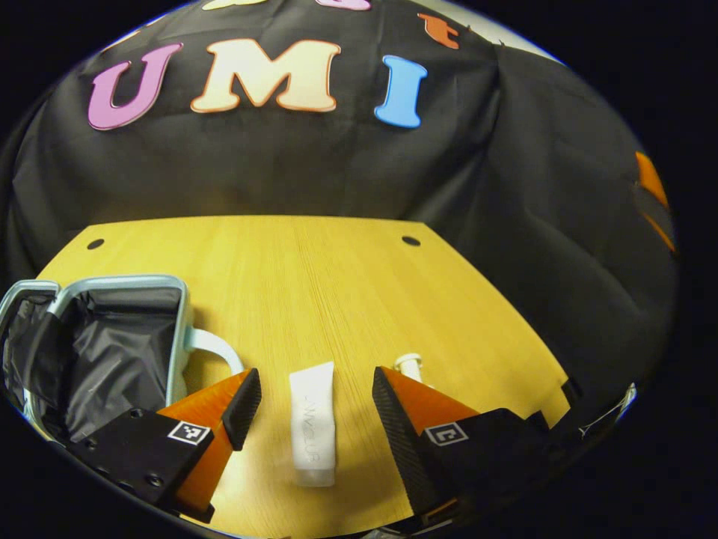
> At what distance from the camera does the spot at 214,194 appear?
Approx. 51.0 centimeters.
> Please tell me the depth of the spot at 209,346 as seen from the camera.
Approx. 20.2 centimeters.
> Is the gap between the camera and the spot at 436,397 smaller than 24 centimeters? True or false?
True.
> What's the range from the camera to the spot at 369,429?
Approx. 21.2 centimeters.
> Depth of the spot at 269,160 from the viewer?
Approx. 51.8 centimeters.
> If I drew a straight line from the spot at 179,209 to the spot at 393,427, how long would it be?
Approx. 68.9 centimeters.
